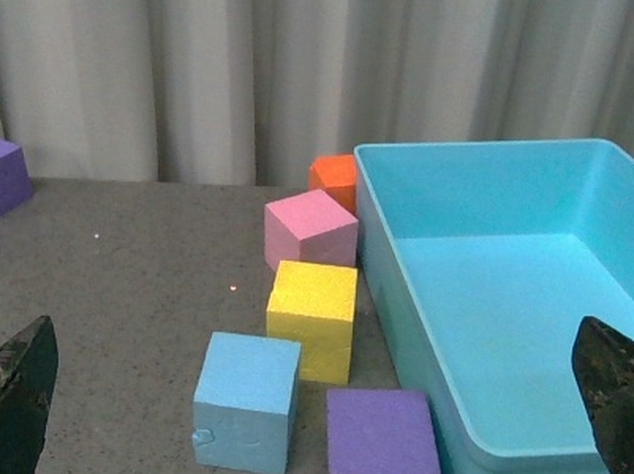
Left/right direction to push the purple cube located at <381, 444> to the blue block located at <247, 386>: left.
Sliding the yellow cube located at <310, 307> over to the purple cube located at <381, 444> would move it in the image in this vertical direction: down.
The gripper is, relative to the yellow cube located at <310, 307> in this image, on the left.
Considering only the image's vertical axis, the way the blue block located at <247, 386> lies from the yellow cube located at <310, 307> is down.
